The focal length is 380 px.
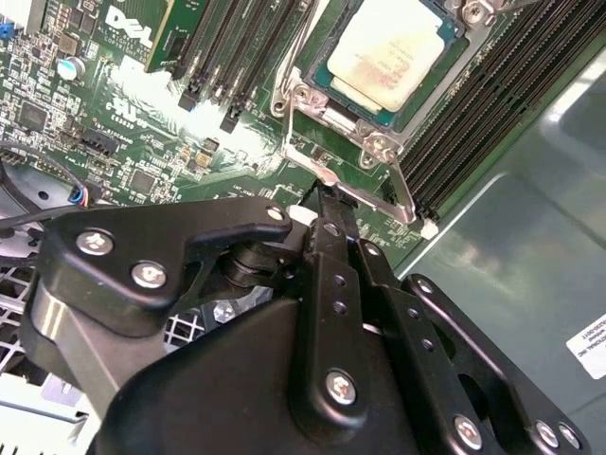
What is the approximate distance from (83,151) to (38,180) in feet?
0.15

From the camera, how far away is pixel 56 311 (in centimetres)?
6.7

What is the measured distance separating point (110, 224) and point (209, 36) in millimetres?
123

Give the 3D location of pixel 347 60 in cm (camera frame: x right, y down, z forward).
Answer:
(2.1, -7.5, 16.9)

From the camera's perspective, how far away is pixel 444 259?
217 millimetres

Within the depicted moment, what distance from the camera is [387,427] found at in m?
0.07

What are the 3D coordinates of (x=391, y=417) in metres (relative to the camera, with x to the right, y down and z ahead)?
(0.017, 0.036, 0.070)

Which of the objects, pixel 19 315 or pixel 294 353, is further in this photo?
pixel 19 315

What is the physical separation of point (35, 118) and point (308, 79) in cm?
13.6

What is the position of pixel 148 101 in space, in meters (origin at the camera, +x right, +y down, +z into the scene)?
(-0.075, -0.060, 0.182)

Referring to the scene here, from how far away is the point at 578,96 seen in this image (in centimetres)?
18.6

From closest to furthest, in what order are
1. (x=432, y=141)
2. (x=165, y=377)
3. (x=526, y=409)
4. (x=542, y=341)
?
(x=165, y=377), (x=526, y=409), (x=542, y=341), (x=432, y=141)

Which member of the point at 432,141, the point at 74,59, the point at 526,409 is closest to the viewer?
the point at 526,409

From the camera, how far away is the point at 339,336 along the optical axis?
7.4 cm

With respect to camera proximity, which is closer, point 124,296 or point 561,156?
point 124,296

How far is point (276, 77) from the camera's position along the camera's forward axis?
0.584 feet

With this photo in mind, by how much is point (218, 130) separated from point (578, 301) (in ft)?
0.57

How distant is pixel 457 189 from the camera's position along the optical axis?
0.708ft

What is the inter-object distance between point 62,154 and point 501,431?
220mm

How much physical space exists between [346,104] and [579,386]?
0.15 meters

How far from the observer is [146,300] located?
2.53 inches

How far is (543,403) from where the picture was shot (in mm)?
87

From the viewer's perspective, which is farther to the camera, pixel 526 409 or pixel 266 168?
pixel 266 168
